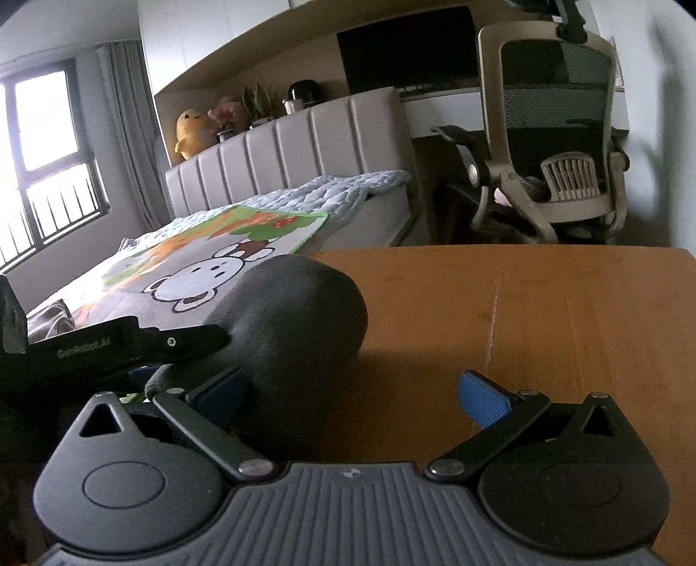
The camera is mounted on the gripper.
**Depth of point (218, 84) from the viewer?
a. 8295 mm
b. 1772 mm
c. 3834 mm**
b. 1772 mm

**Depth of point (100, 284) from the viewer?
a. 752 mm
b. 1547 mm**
a. 752 mm

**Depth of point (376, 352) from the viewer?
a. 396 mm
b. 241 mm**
b. 241 mm

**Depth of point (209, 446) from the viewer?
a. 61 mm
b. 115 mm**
a. 61 mm

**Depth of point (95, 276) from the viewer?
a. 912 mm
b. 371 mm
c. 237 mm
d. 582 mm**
a. 912 mm

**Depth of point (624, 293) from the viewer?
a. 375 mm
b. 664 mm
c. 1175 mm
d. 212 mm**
d. 212 mm

